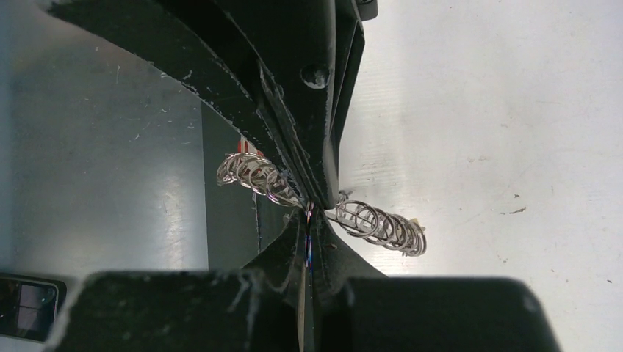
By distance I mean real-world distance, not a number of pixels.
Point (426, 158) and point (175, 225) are 32 centimetres apart.
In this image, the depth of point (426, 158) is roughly 36 centimetres.
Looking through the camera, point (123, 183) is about 42 centimetres away.
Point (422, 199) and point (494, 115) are 12 centimetres apart.
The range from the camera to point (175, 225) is 40 centimetres.
